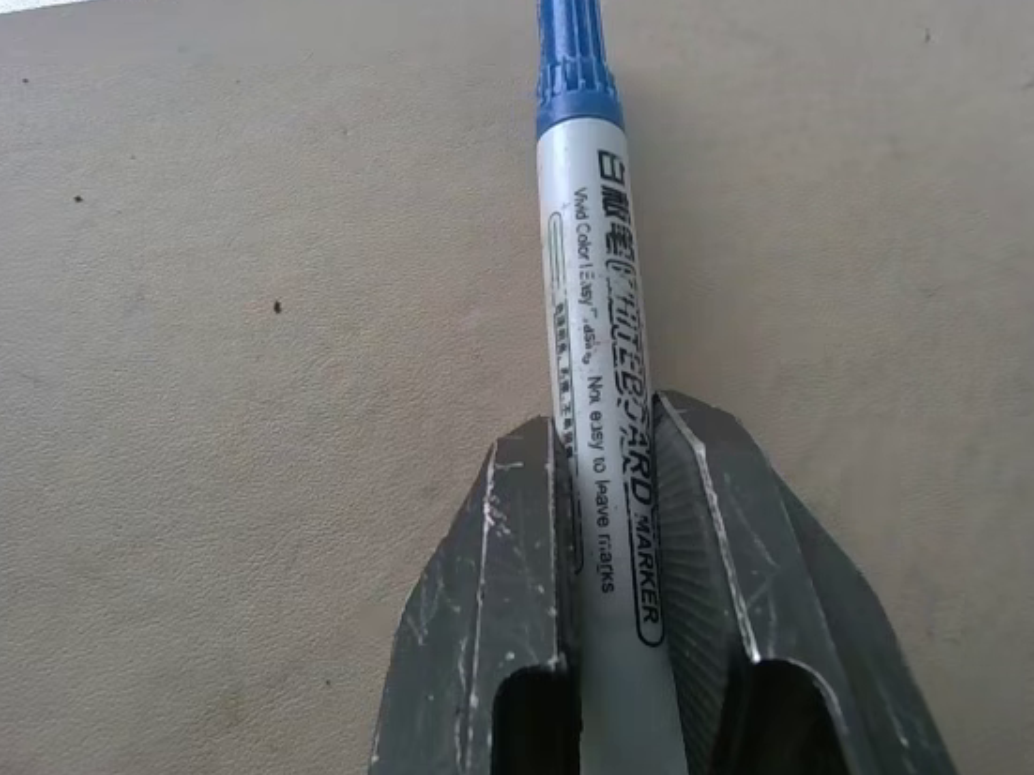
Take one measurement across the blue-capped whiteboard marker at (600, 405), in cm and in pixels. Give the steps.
Physical size ≈ 1.3 cm
Edges: (554, 409), (651, 402)
Size in the image = √((651 − 554)² + (409 − 402)²) = 97 px
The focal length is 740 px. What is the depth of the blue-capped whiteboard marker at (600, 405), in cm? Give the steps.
Distance = focal length × physical size / size in the image = 740 × 1.3 / 97 = 9.9 cm
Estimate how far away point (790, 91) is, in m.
0.139
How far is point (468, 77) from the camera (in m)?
0.138
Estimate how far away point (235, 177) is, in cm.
12.9
